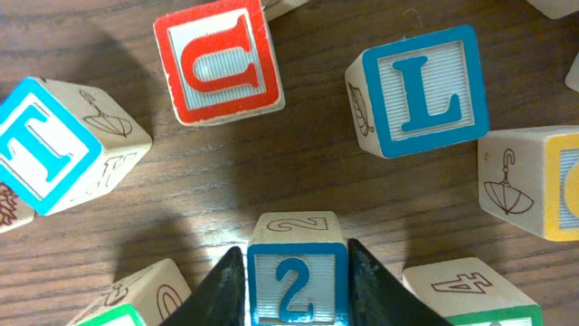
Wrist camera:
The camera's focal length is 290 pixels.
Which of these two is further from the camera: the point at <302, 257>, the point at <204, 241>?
the point at <204, 241>
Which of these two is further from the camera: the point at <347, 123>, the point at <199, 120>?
the point at <347, 123>
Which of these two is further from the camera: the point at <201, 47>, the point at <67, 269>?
the point at <67, 269>
